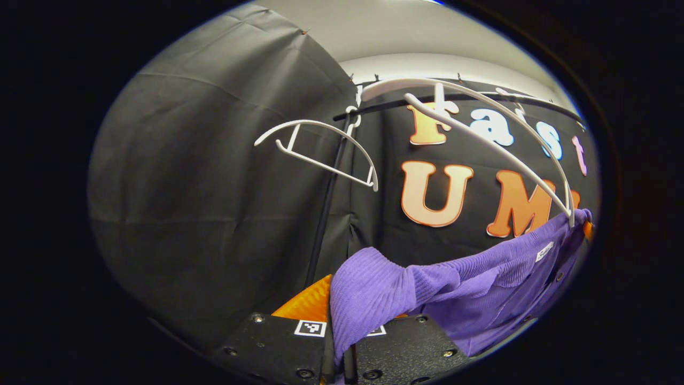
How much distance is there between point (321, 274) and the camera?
2.291 ft

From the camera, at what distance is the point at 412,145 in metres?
0.702

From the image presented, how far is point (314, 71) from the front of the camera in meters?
0.584

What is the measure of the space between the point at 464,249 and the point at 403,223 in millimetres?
303

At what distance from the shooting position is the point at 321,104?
666 millimetres

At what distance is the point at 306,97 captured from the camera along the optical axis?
0.580 meters

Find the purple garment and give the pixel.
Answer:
(470, 289)

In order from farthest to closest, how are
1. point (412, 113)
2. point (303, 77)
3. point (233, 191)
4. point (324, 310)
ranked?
point (412, 113)
point (303, 77)
point (233, 191)
point (324, 310)

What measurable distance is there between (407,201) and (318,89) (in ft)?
2.275

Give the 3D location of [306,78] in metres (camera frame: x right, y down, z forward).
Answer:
(-0.149, -0.563, 0.556)

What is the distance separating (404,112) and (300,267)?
0.956 metres

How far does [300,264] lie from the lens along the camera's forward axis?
612 millimetres

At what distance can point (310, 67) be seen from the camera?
22.05 inches

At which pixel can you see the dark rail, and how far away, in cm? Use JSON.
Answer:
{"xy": [464, 97], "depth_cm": 18.1}

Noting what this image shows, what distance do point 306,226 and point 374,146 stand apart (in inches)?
22.64

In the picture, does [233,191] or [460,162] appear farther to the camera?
[460,162]

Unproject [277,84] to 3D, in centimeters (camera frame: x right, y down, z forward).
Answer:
(-22.3, -43.6, 44.3)

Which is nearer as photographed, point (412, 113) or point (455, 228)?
point (455, 228)

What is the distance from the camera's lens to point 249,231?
0.435 meters

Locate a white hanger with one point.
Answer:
(481,133)
